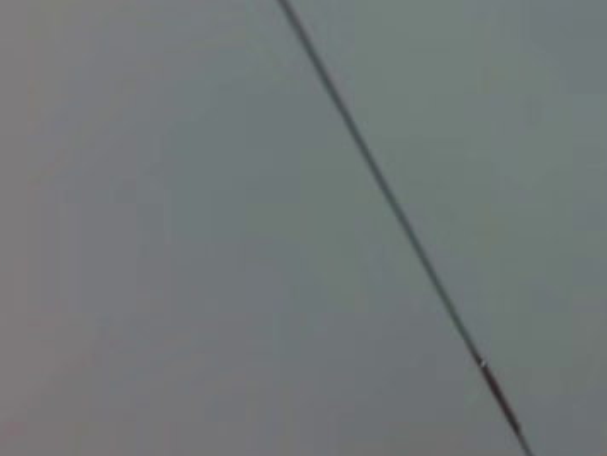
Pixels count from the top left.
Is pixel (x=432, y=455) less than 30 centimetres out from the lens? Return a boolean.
false
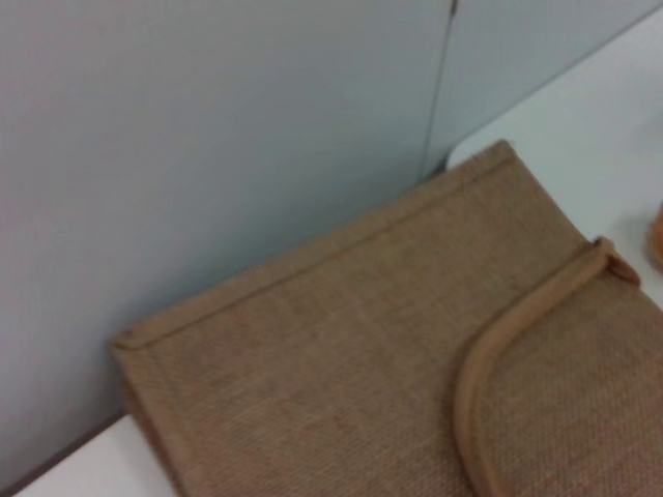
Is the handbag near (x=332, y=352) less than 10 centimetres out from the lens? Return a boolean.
false
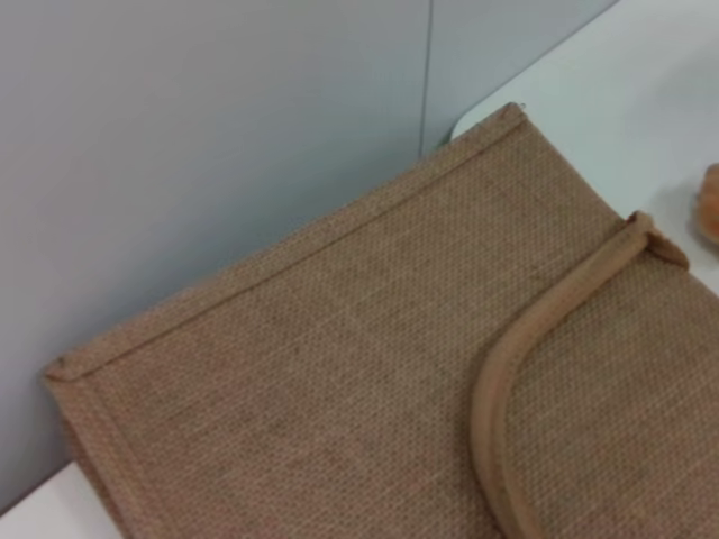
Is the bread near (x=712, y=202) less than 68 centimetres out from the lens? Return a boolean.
true
